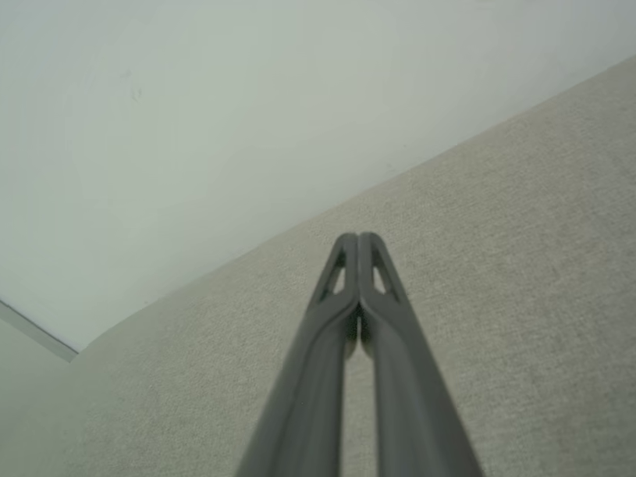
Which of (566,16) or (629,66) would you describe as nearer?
(629,66)

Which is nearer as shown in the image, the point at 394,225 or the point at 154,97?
the point at 394,225

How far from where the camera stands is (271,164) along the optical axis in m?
0.634

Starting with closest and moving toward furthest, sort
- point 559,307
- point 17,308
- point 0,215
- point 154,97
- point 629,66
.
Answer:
1. point 559,307
2. point 629,66
3. point 154,97
4. point 0,215
5. point 17,308

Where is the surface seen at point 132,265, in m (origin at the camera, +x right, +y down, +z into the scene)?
(-0.384, 0.055, 0.829)

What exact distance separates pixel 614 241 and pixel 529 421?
0.111m

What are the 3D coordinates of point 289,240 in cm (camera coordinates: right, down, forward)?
(-3.5, 0.2, 47.9)

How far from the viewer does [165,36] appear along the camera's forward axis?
0.542 metres

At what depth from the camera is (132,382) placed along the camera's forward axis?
0.437m

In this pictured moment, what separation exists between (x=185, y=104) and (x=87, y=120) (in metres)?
0.180

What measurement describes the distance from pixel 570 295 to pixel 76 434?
492 millimetres

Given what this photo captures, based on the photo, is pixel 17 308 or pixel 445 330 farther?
pixel 17 308

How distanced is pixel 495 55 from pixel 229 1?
361mm

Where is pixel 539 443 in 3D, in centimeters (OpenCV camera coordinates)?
(9.4, 8.8, 15.5)

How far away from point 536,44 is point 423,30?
151 millimetres

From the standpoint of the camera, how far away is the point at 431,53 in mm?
493

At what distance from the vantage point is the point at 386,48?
1.640 ft

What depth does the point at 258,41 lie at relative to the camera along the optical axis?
0.525 meters

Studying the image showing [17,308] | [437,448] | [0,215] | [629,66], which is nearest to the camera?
[437,448]

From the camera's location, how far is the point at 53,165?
2.332 ft

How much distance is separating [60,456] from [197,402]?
0.207m

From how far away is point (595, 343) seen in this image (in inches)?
6.55

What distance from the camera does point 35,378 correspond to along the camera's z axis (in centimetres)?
97.9
